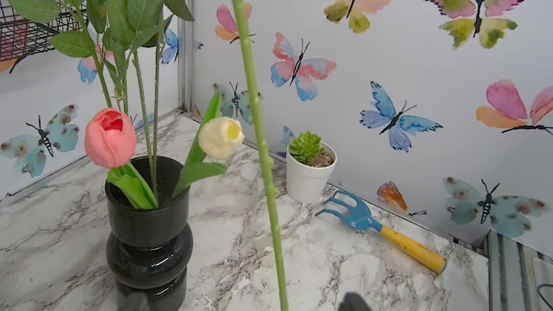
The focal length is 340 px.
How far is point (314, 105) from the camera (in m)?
0.742
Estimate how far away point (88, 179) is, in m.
0.631
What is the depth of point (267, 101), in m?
0.803
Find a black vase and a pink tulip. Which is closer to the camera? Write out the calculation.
Black vase: at (151, 236), depth: about 35.4 cm
Pink tulip: at (111, 136), depth: about 22.3 cm
Comparison: 22.3 < 35.4
Answer: pink tulip
